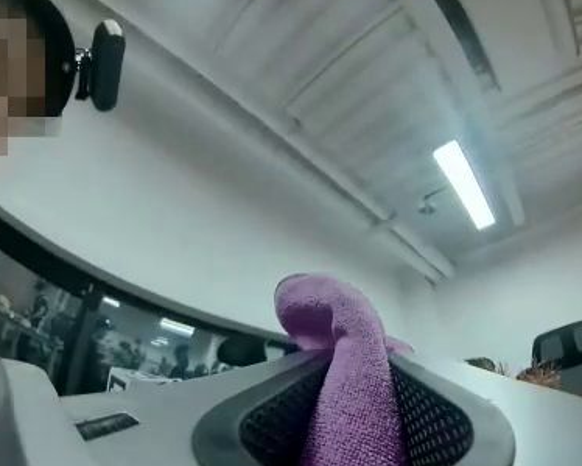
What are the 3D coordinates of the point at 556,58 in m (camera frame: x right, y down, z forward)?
(1.732, -1.288, 0.720)

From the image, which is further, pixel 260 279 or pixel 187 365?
pixel 260 279

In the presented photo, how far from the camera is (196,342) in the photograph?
1694mm

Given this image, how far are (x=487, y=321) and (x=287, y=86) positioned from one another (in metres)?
3.514

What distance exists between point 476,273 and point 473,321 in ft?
2.211

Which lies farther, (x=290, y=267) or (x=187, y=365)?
(x=290, y=267)

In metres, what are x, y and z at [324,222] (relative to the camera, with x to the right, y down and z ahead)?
(0.407, -0.136, 2.912)

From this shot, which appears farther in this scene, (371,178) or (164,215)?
(371,178)

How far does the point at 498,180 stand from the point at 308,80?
211.9cm

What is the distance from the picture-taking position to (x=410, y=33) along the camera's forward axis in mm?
1320

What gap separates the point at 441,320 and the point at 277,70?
11.632 feet

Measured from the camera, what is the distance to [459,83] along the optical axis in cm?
123.1

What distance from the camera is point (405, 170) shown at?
2.354m

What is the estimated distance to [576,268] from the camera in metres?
1.399

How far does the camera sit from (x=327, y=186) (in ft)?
6.778

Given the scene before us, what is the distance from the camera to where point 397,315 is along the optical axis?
9.594 ft

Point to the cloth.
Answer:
[340, 449]

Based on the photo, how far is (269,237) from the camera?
7.727 ft
